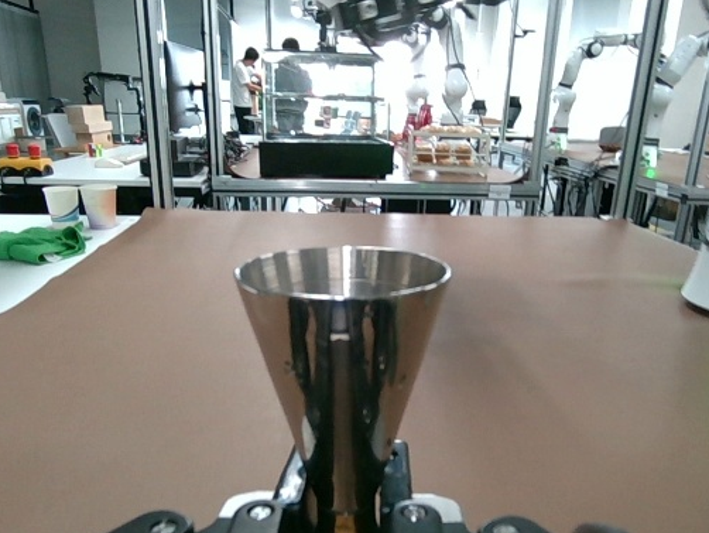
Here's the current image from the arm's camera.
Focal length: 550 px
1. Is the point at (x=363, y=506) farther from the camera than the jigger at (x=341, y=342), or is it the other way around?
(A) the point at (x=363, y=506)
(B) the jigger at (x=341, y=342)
(A) the point at (x=363, y=506)
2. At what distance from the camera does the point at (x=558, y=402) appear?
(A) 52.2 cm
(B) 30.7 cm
(A) 52.2 cm
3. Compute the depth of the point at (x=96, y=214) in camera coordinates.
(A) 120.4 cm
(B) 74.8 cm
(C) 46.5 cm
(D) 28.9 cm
(A) 120.4 cm
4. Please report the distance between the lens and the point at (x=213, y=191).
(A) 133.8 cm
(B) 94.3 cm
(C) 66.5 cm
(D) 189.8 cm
(D) 189.8 cm
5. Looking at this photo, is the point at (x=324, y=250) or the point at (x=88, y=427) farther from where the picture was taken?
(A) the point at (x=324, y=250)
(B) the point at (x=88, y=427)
(B) the point at (x=88, y=427)
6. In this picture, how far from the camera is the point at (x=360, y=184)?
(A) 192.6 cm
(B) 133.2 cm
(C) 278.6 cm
(A) 192.6 cm
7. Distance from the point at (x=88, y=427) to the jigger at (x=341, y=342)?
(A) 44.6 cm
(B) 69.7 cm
(A) 44.6 cm
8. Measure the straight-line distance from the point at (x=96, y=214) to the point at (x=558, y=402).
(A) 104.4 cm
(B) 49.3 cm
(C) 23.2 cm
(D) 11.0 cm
(A) 104.4 cm
